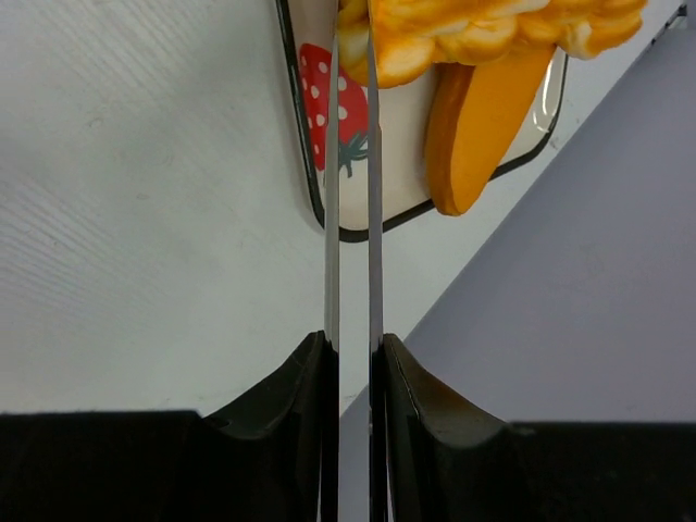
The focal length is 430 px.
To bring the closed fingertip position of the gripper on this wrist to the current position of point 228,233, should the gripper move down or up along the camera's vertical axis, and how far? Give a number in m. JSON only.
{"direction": "up", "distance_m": 0.038}

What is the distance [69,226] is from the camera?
0.20m

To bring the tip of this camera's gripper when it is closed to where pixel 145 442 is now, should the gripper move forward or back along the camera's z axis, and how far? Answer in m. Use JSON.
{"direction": "back", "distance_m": 0.117}

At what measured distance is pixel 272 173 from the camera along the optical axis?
25.2 centimetres

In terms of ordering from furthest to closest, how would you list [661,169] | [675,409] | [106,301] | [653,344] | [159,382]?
[661,169] > [653,344] > [675,409] > [159,382] > [106,301]

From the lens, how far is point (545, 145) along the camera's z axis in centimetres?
39.2

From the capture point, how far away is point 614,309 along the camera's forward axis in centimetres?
38.3

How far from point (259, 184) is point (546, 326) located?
0.30 m

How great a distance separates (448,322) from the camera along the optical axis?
1.455 ft

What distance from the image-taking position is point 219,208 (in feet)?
0.79

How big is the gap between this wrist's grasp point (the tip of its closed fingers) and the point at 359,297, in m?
0.20

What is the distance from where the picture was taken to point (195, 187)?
22.8 cm

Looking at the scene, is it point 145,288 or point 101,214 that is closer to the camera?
point 101,214

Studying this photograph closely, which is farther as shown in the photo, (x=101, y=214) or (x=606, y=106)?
(x=606, y=106)

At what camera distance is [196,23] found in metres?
0.20

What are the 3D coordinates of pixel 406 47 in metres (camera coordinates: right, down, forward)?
(0.025, -0.112, 0.215)

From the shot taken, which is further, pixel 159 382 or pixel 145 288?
pixel 159 382

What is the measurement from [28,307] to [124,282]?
4.2 centimetres

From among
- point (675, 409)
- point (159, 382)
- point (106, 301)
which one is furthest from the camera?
point (675, 409)

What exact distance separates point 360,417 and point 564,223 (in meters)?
0.29

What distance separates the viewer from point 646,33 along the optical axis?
0.46 meters

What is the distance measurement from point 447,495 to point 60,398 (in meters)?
0.26

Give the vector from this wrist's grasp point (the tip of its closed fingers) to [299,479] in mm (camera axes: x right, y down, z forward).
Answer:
(-6, 9, -96)

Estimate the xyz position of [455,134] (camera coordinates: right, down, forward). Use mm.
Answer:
(63, -85, 272)

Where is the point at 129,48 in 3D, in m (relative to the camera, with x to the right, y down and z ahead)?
(-0.099, -0.096, 0.185)

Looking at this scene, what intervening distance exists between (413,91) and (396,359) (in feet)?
0.76

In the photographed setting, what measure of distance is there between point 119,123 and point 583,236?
0.42m
